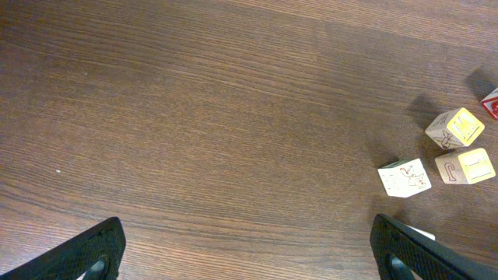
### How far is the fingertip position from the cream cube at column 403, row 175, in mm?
211

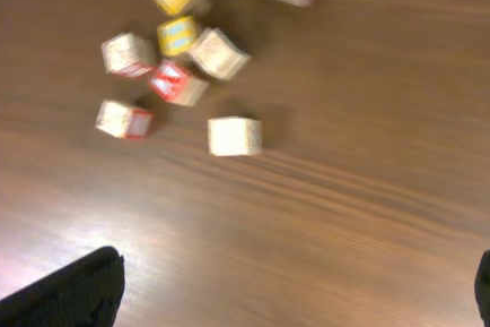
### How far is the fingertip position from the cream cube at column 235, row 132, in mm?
229

